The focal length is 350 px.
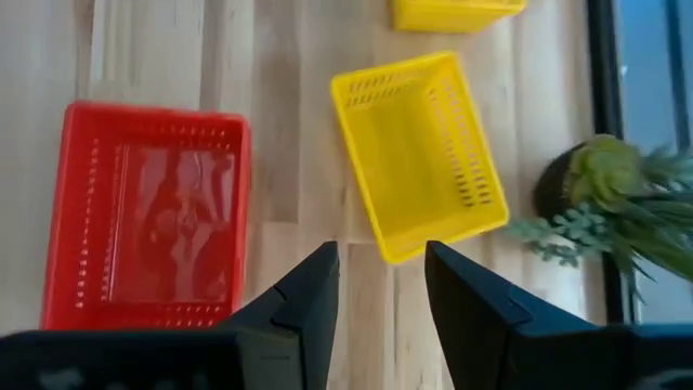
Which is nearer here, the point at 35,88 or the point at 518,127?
the point at 35,88

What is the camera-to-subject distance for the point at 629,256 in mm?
289

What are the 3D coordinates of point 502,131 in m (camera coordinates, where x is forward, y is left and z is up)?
(0.370, -0.161, 0.068)

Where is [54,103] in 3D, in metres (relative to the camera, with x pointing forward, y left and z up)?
(0.286, 0.244, 0.076)

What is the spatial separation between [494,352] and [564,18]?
47.2cm

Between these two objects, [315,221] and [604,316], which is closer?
[315,221]

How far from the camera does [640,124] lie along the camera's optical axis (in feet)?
1.30

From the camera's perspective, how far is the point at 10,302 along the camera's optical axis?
10.43 inches

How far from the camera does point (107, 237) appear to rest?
278mm

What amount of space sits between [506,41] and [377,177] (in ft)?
0.72

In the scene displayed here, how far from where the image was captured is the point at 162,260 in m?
0.29

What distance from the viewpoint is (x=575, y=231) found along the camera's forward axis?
0.30 m

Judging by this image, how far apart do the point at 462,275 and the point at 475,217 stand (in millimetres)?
253

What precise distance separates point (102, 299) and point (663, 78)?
2.086 ft

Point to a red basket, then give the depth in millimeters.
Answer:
(146,217), 290 millimeters

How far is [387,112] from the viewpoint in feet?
1.13

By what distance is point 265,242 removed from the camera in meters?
0.31

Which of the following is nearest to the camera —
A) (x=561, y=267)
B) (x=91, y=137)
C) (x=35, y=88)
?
(x=91, y=137)
